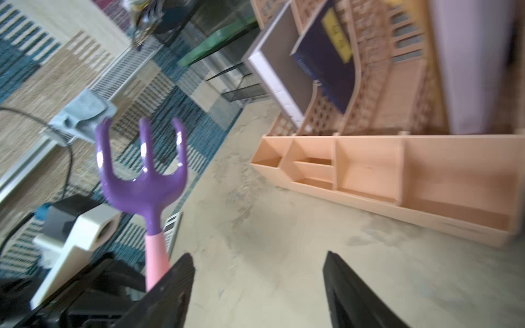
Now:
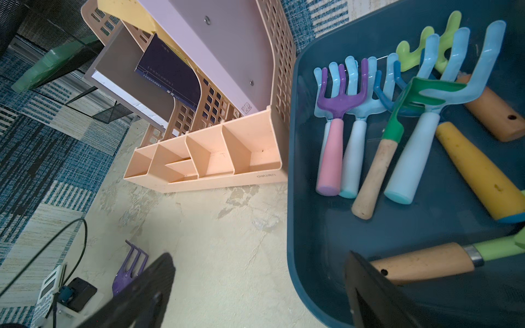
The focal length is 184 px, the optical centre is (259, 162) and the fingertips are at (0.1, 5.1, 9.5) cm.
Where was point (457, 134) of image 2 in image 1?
out of view
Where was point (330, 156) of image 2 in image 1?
out of view
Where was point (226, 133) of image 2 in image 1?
[404, 149]
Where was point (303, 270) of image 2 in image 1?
out of view
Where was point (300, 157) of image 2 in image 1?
out of view
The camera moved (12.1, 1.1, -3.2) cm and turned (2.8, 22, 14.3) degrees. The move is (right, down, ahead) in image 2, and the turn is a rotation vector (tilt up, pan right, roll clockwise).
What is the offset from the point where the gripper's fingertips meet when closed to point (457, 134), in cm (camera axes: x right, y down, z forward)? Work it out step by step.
Same point in image 1: out of view, so can't triangulate
Depth: about 19.6 cm
Right of the camera: about 21.2 cm
Down from the camera: about -2.8 cm
From the fingertips = (right, down, depth) - fingertips = (21.2, -2.8, 19.6) - (0.1, 5.1, 9.5) = (21.1, -7.9, 10.1) cm
Between the fingers? no
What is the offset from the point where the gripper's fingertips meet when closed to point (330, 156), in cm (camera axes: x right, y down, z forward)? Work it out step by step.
Same point in image 1: out of view, so can't triangulate
Depth: about 23.1 cm
Right of the camera = (x - centre x) * depth / focal length = (330 - 259) * 23.1 / 184 = 8.9 cm
Down from the camera = (y - centre y) * depth / focal length = (156 - 162) * 23.1 / 184 = -0.8 cm
From the fingertips = (right, down, depth) - fingertips = (8.9, -0.8, 23.1) - (0.1, 5.1, 9.5) = (8.8, -5.9, 13.6) cm
Between the fingers? no
